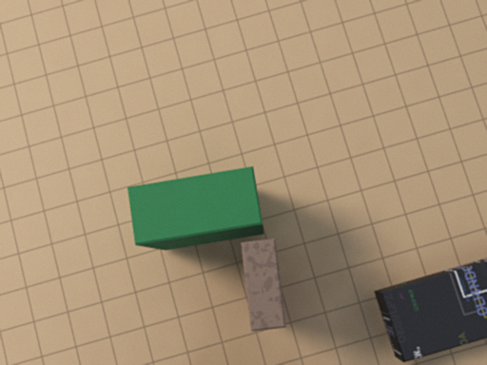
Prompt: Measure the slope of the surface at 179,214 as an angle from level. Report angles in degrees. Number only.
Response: 0

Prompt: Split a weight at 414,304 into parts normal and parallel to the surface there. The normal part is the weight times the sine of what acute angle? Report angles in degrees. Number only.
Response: 90

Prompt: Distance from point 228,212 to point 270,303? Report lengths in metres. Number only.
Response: 0.038

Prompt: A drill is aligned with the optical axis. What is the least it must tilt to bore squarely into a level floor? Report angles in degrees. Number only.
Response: 9

